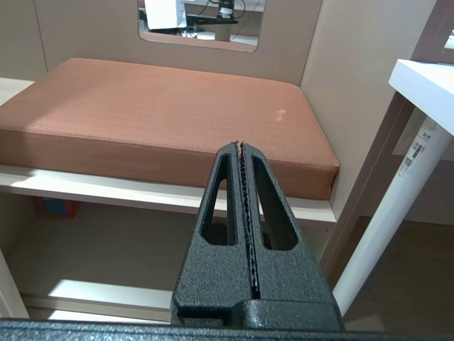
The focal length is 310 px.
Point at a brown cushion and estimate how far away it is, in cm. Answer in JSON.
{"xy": [112, 119], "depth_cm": 59.2}
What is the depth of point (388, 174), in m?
0.487
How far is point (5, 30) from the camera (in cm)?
83.4
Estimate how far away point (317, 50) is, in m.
0.769
